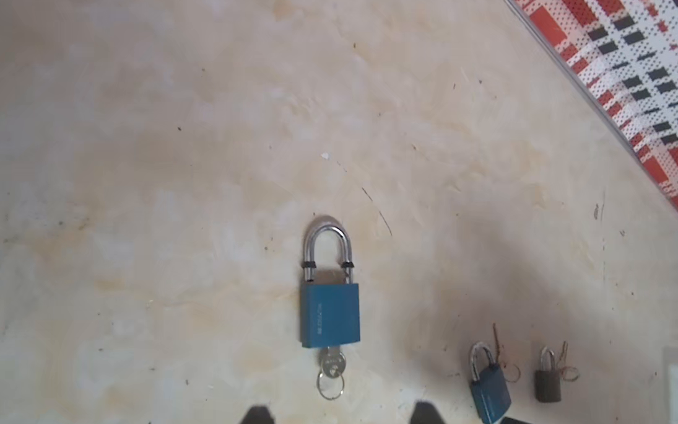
Which is nearer to the camera, would you say: the spot at (46, 53) or the spot at (271, 78)? Return JSON.
=> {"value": "spot at (46, 53)"}
Looking at this photo, what's the depth of the spot at (33, 398) (centimetres)? Return JSON.
=> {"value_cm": 20.7}
The spot at (649, 191) vs the spot at (465, 396): is the first one farther from the camera? Return JSON.
=> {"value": true}
How far into the scene is the spot at (673, 147), counting from the camera (centimetres)? Return JSON.
=> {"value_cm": 70.7}
Could you work out the distance between the spot at (271, 78) and the spot at (465, 396) (centimetres)? Return JSON.
=> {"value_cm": 30.2}
